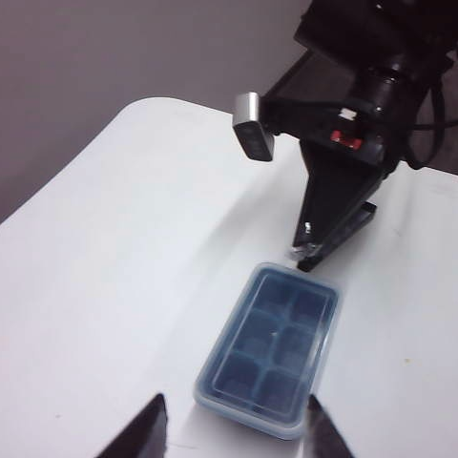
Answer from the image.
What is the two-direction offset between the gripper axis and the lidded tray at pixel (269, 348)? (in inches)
right: 0.1 inches, down: 5.0 inches
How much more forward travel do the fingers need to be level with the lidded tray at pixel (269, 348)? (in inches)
5.7 inches
